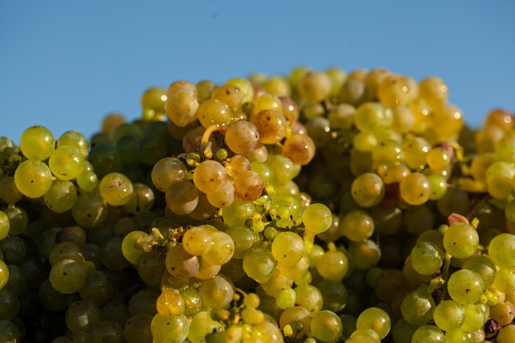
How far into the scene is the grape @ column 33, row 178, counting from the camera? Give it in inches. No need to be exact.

9

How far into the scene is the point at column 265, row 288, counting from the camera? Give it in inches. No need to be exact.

9

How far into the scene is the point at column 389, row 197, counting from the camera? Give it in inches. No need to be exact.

11

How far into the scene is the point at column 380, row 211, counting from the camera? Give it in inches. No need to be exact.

11

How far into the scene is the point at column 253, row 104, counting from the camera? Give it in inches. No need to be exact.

10

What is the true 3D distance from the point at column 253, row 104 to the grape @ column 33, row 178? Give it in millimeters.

92

